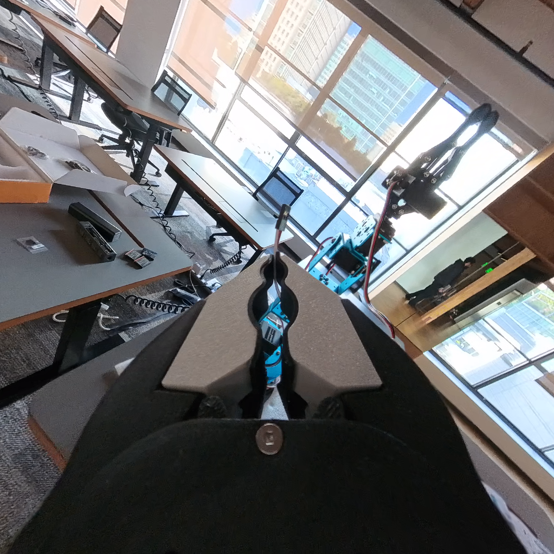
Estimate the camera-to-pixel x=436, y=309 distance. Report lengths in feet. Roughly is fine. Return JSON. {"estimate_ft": 9}
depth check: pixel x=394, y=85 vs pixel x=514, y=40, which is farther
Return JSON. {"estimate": "pixel x=394, y=85"}
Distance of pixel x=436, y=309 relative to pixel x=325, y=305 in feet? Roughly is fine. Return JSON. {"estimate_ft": 11}
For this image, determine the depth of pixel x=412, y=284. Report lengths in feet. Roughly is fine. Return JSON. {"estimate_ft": 10}
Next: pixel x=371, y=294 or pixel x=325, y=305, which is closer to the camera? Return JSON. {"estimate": "pixel x=325, y=305"}
